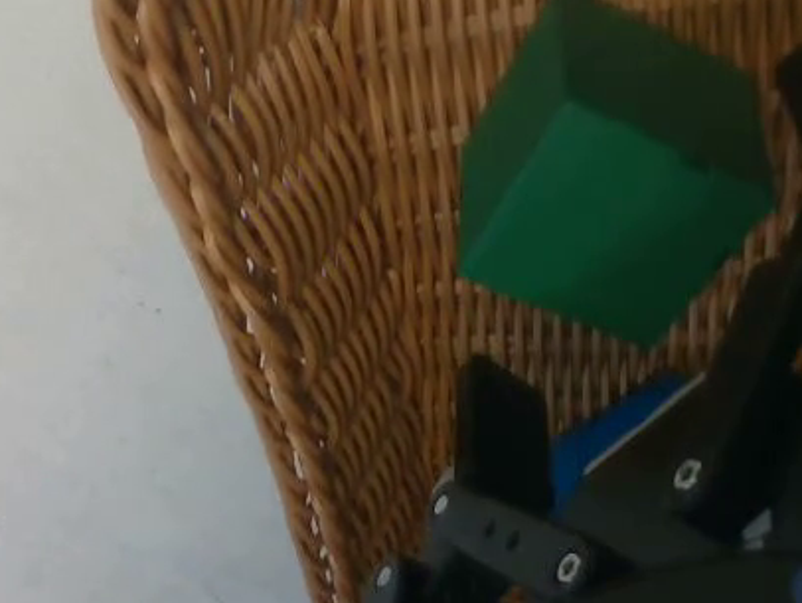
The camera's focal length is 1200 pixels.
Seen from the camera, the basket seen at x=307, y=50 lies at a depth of 27.3 centimeters.
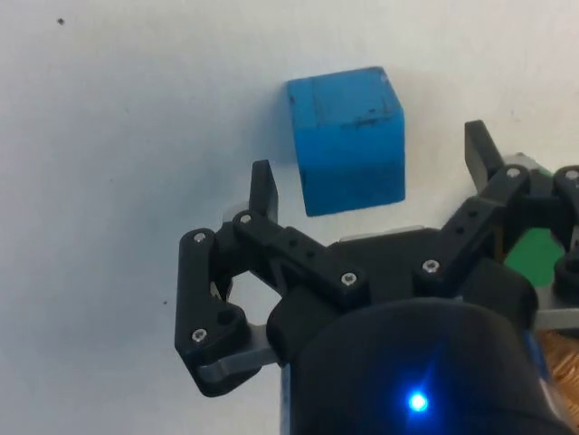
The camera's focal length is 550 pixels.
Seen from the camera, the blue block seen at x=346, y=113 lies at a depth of 23.4 centimeters.
